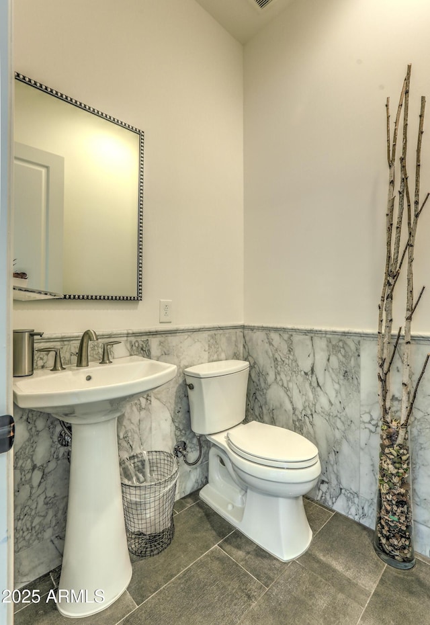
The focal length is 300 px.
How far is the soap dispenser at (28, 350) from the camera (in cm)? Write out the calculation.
Edges: (27, 329), (27, 376)
True size ≈ 17.3 cm
Size in the image = 376 − 329 = 47 px
Distance = focal length × true size / size in the image = 300 × 17.3 / 47 = 110.4 cm
